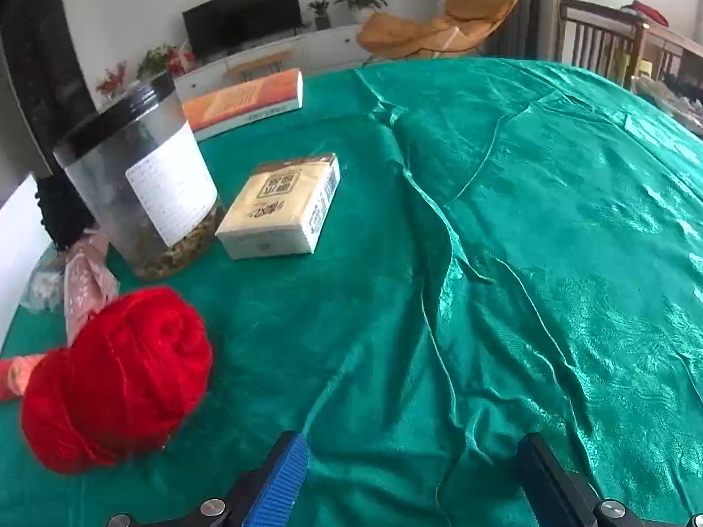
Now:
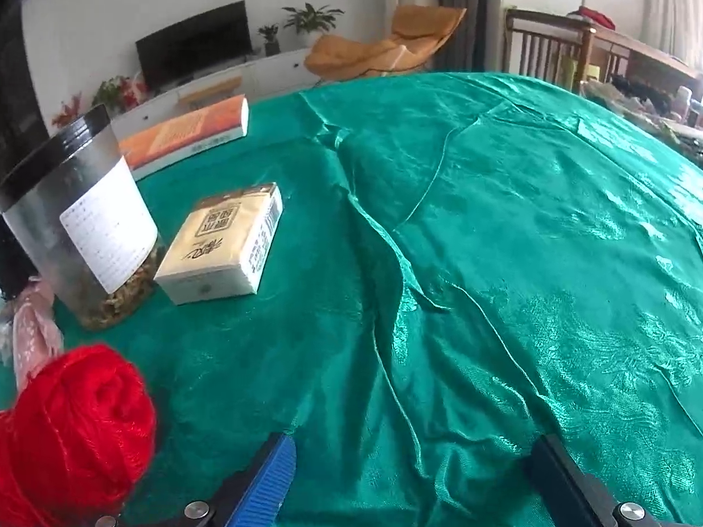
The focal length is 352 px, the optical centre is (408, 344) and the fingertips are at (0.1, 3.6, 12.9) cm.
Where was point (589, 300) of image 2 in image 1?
[621, 287]
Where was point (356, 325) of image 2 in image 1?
[406, 289]
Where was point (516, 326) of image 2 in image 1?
[552, 302]
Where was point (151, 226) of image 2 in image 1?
[211, 186]
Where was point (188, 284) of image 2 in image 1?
[248, 241]
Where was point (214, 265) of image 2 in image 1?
[276, 225]
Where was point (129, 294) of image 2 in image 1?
[187, 248]
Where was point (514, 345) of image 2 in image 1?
[549, 319]
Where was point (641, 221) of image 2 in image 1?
[678, 218]
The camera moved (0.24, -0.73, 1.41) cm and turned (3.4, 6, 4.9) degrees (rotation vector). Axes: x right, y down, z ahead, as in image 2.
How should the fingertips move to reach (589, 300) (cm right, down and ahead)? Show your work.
In image 1: (621, 287)
Lens distortion: too large to triangulate
Estimated depth ≈ 15.7 cm
Right of the camera ≈ 9.0 cm
Down from the camera ≈ -2.2 cm
Offset = (right, down, depth) − fingertips = (9.0, -2.2, 15.7) − (0.1, 3.6, 12.9) = (8.9, -5.8, 2.8) cm
Would the fingertips close on that exact spot? no
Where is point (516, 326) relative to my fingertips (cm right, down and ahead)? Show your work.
In image 1: (552, 302)
Lens distortion: too large to triangulate
Estimated depth ≈ 14.7 cm
Right of the camera ≈ 4.7 cm
Down from the camera ≈ -0.8 cm
Offset = (right, down, depth) − fingertips = (4.7, -0.8, 14.7) − (0.1, 3.6, 12.9) = (4.6, -4.4, 1.8) cm
Would the fingertips close on that exact spot? no
